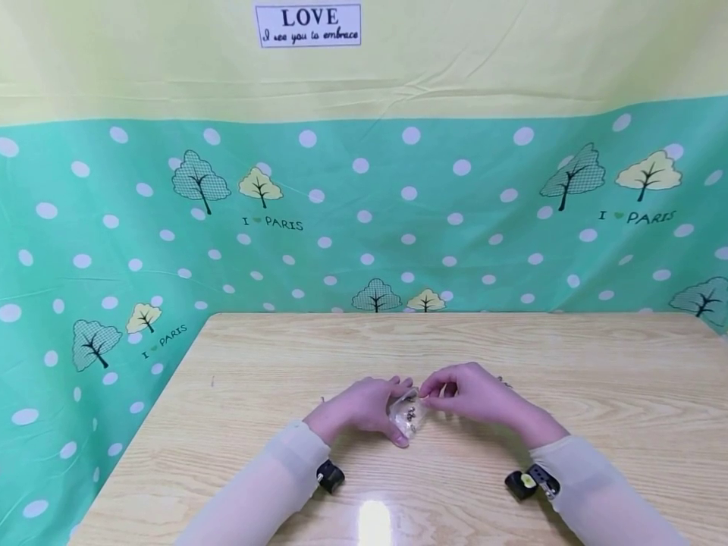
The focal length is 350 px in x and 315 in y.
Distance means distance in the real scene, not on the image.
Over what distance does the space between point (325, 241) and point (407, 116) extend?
26.8cm

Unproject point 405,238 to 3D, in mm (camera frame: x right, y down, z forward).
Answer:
(76, -71, 664)

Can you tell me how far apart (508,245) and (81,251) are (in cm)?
74.9

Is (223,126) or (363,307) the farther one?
(363,307)

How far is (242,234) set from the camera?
653 millimetres

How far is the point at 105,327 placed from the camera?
2.036ft

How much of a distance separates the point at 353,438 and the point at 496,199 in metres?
0.478

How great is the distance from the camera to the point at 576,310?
75.3 centimetres

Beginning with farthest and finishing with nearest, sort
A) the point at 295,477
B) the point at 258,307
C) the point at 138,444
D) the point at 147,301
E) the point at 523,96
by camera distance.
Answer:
1. the point at 258,307
2. the point at 147,301
3. the point at 138,444
4. the point at 523,96
5. the point at 295,477

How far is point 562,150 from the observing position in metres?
0.548

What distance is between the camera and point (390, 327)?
0.736 meters

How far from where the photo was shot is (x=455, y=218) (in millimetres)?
625

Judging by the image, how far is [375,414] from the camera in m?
0.493

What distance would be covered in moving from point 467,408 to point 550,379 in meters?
0.217

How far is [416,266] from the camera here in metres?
0.705

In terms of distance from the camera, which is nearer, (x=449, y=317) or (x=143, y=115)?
(x=143, y=115)

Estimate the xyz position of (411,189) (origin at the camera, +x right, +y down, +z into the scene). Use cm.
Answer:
(7.8, -15.4, 59.6)

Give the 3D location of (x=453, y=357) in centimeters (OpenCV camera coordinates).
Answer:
(16.3, 17.2, 66.4)

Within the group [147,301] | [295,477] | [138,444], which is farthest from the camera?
[147,301]

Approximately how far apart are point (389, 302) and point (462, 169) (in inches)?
13.07

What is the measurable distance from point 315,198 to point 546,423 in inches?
18.92

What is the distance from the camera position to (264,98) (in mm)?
490

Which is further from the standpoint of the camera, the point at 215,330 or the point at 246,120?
the point at 215,330
